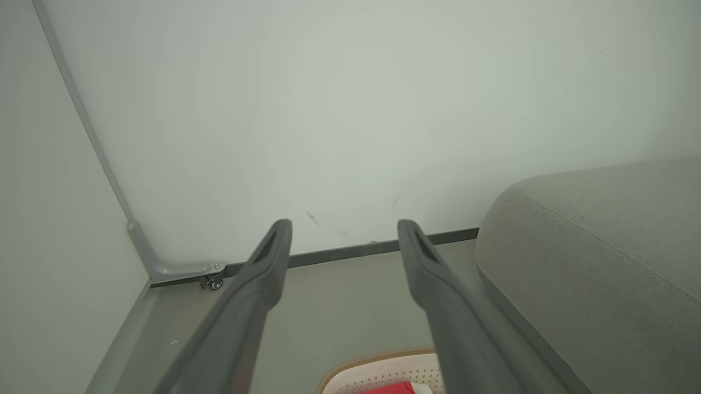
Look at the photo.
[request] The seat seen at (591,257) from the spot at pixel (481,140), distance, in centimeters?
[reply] Best guess: 50.0 centimeters.
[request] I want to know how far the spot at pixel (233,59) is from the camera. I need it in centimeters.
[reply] Its depth is about 61.2 centimeters.
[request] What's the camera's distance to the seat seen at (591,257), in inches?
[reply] Estimated at 16.2 inches.
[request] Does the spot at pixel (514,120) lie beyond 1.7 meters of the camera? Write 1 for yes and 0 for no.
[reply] 0
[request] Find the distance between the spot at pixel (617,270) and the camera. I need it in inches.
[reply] Close to 14.8 inches.
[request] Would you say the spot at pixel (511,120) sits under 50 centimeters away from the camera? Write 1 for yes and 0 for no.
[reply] 0
